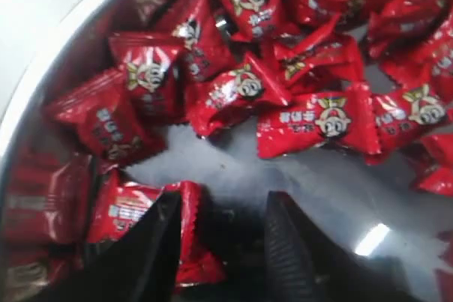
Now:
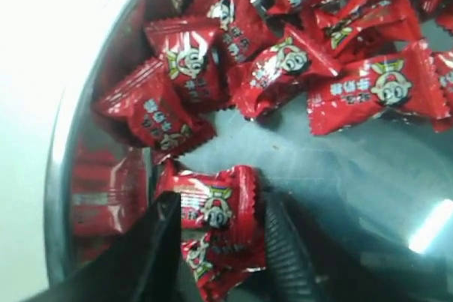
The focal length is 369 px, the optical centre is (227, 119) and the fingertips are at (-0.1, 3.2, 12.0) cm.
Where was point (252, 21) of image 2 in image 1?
[215, 45]
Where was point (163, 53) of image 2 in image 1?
[124, 64]
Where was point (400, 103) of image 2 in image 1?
[339, 136]
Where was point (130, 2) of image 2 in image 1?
[98, 10]
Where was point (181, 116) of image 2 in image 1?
[134, 128]
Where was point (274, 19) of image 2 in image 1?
[236, 45]
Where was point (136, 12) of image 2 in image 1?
[102, 21]
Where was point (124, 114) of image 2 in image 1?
[74, 120]
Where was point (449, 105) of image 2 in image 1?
[381, 143]
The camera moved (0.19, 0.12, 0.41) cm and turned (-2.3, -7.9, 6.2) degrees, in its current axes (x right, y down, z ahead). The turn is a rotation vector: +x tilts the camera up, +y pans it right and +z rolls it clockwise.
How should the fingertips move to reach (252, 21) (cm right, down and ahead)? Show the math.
Match in image 1: (215, 45)
Lens distortion: small
With the camera's turn undone = (215, 45) rotated by (2.3, 7.9, -6.2) degrees = (257, 28)
Shift in y = 28 − 21 = 7 px, too small to triangulate
Depth by eye ≈ 13.7 cm
Right of the camera = (x − centre x) × depth / focal length = (252 − 227) × 13.7 / 369 = 0.9 cm
Down from the camera = (y − centre y) × depth / focal length = (21 − 119) × 13.7 / 369 = -3.6 cm
From the fingertips = (right, down, depth) − fingertips = (0.9, -3.6, 13.7) − (-0.1, 3.2, 12.0) = (1.0, -6.8, 1.7) cm
Between the fingers? no
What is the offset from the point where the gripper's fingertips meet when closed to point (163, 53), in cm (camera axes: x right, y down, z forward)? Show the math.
Match in image 1: (124, 64)
Lens distortion: small
With the camera's turn undone = (124, 64) rotated by (2.3, 7.9, -6.2) degrees = (171, 59)
Shift in x = 171 − 163 = 8 px, too small to triangulate
Depth by eye ≈ 13.8 cm
Right of the camera = (x − centre x) × depth / focal length = (163 − 227) × 13.8 / 369 = -2.4 cm
Down from the camera = (y − centre y) × depth / focal length = (53 − 119) × 13.8 / 369 = -2.5 cm
From the fingertips = (right, down, depth) − fingertips = (-2.4, -2.5, 13.8) − (-0.1, 3.2, 12.0) = (-2.3, -5.7, 1.8) cm
Between the fingers? no
